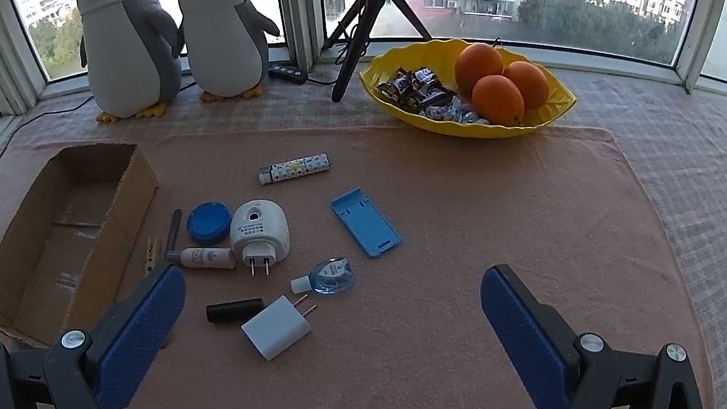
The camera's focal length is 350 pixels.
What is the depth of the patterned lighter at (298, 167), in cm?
39.8
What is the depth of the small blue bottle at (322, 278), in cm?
31.1
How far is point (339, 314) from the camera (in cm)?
28.5
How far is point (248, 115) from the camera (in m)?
0.502
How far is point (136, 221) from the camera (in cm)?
35.4
